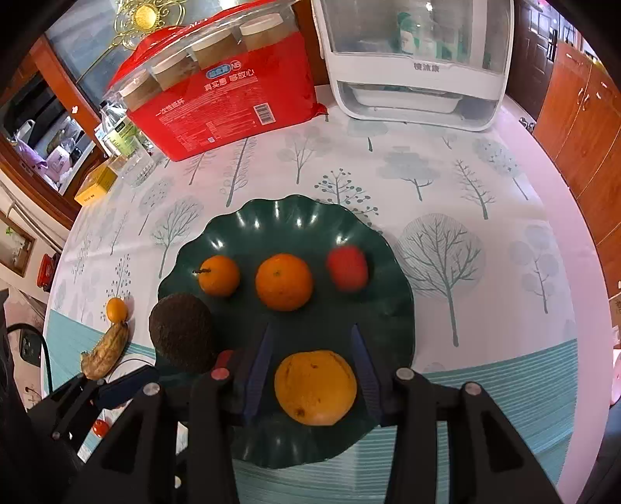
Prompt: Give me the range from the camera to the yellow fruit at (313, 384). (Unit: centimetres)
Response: 12.9 centimetres.

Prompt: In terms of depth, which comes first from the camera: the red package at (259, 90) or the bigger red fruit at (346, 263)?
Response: Should be the bigger red fruit.

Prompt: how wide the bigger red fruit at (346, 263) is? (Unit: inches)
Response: About 1.2 inches across.

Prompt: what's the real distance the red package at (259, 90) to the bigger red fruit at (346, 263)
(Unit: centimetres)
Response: The distance is about 26.7 centimetres.

